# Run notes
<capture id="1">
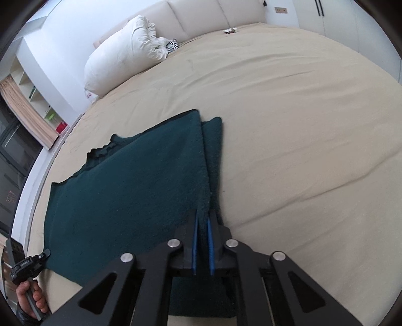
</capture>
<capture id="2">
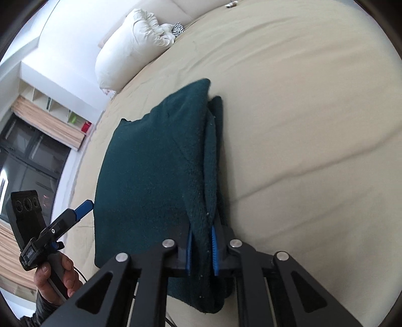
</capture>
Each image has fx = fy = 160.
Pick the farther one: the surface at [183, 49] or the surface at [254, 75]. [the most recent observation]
surface at [183, 49]
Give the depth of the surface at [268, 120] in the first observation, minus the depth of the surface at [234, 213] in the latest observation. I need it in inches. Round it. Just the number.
2
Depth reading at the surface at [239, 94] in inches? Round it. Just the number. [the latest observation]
8
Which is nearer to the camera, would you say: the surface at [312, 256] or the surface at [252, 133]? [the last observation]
surface at [312, 256]
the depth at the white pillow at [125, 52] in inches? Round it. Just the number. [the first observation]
25
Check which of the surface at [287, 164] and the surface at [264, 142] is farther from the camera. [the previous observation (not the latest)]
surface at [264, 142]
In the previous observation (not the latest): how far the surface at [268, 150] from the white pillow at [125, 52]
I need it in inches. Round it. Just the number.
41
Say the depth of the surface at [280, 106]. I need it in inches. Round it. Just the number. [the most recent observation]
6
